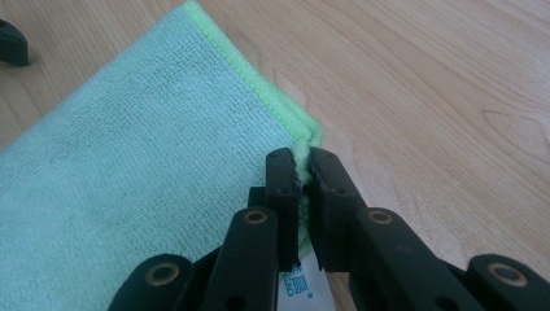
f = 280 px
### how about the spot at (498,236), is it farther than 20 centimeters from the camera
No.

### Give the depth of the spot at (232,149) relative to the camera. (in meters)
Approx. 0.099 meters.

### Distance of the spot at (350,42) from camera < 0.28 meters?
Yes.

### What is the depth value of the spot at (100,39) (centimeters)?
Approx. 15.9 centimeters.

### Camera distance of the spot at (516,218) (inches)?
Approx. 4.0 inches.

